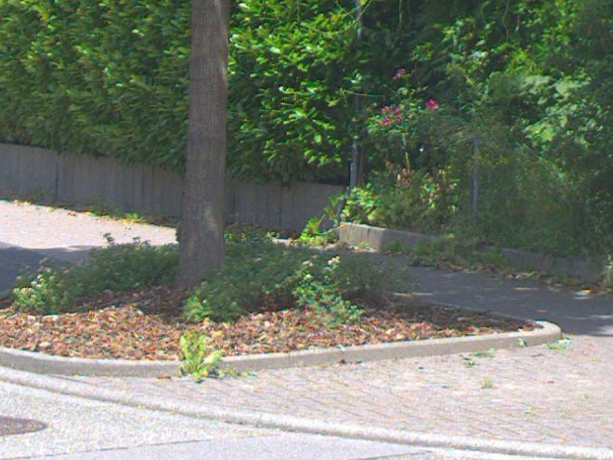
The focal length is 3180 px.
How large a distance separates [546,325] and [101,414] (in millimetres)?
3441

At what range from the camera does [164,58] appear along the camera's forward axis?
2573 cm

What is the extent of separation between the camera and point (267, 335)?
14794 millimetres

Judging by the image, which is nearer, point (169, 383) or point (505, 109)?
point (169, 383)

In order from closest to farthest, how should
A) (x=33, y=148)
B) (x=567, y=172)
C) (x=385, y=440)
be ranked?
(x=385, y=440) → (x=567, y=172) → (x=33, y=148)

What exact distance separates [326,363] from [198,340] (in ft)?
2.12

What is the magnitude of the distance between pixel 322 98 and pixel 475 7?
1.58 m

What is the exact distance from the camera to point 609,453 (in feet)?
39.1

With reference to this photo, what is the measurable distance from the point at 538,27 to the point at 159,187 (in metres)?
6.80

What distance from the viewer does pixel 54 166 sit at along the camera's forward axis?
31.2 metres

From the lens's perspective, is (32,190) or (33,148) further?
(33,148)

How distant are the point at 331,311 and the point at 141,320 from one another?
3.03 feet

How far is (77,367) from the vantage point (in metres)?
14.1

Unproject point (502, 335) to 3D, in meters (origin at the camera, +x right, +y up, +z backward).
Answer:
(0.93, -0.49, -15.15)

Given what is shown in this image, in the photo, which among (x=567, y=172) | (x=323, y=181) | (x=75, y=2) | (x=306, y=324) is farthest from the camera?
(x=75, y=2)

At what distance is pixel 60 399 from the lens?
44.0 feet

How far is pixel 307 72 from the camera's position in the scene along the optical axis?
23396mm

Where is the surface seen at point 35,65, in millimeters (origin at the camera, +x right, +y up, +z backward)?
(-2500, 1509, -29288)

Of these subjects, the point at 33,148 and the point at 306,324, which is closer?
the point at 306,324

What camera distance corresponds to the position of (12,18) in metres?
29.9

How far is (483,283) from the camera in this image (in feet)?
61.9

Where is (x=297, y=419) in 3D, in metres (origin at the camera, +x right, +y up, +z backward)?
(-0.04, -0.75, -12.74)

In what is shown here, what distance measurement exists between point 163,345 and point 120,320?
36.0 inches
